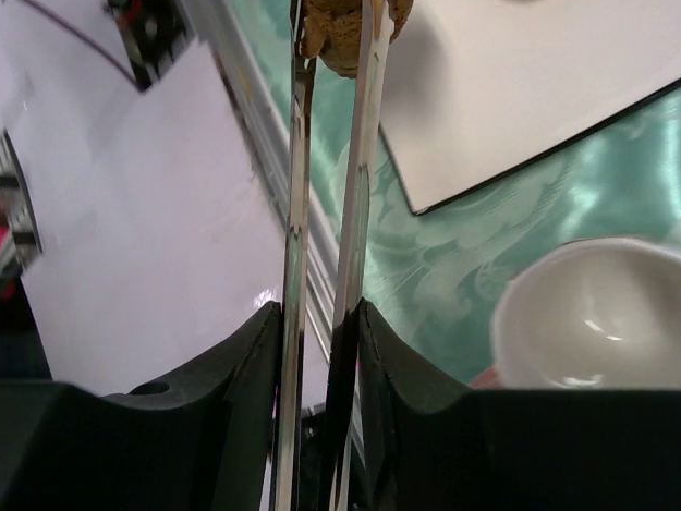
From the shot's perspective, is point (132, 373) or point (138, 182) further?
point (132, 373)

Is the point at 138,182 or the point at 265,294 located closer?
the point at 265,294

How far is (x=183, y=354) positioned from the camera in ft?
1.592

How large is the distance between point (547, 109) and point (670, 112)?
5.8 cm

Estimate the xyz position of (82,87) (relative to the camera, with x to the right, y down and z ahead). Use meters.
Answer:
(-0.349, -0.227, 0.574)

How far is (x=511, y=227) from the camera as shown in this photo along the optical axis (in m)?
0.270

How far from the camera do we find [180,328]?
0.485 m

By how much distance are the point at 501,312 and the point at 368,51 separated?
0.112 m

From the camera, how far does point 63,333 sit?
67.5 cm

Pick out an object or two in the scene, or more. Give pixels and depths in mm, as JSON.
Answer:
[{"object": "cup", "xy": [594, 324], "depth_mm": 241}]

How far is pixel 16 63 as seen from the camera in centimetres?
69.1

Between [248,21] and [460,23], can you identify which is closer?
[460,23]

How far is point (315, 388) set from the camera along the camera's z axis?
1.235 ft

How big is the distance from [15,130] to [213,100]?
20.55 inches

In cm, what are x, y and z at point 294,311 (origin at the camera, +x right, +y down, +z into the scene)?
(-1.5, 1.8, 14.0)

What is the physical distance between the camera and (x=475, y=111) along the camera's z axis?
10.54 inches

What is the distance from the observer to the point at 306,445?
0.388m

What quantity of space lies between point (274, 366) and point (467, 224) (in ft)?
0.659
